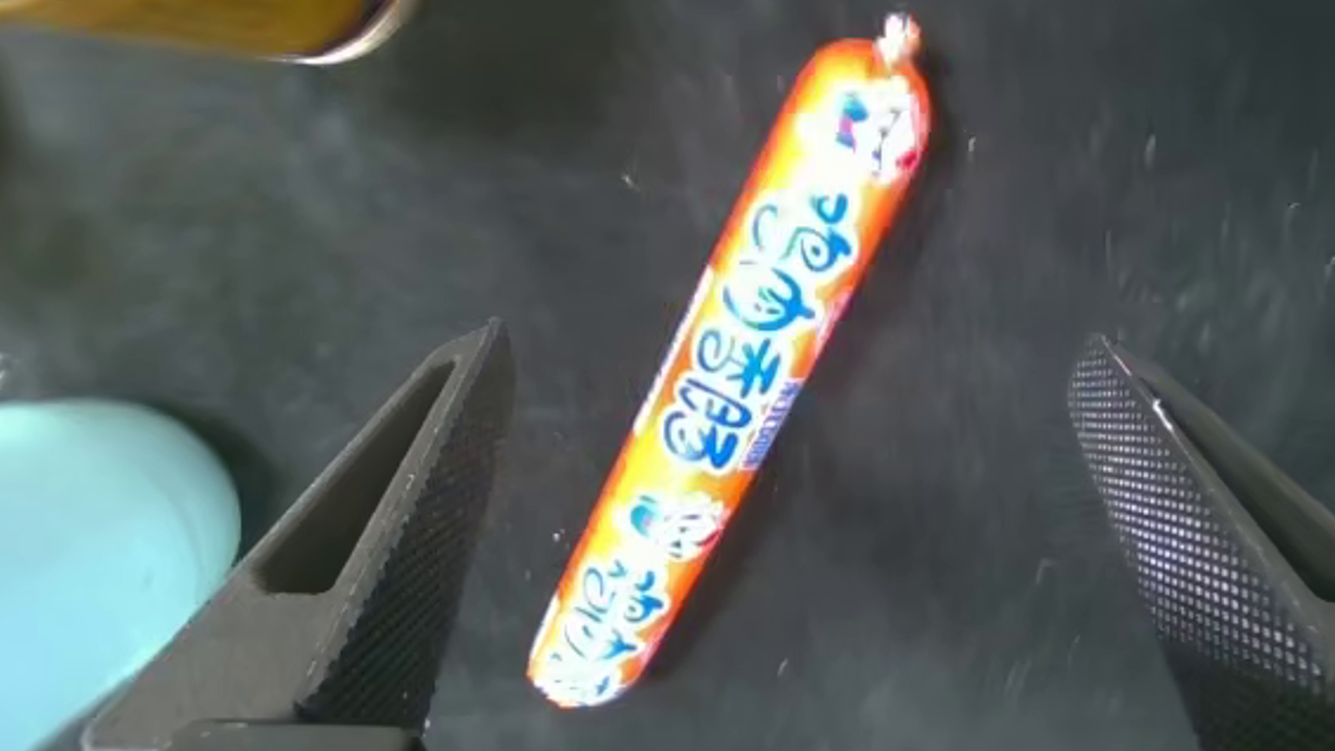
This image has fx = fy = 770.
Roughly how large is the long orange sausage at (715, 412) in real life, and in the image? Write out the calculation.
Real size ≈ 16.9 cm
Edge pixels: (573, 705), (907, 19)
Size in the image = √((907 − 573)² + (705 − 19)²) = 763 px
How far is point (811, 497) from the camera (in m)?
0.185
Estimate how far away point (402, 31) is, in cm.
16.4
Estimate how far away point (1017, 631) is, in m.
0.185
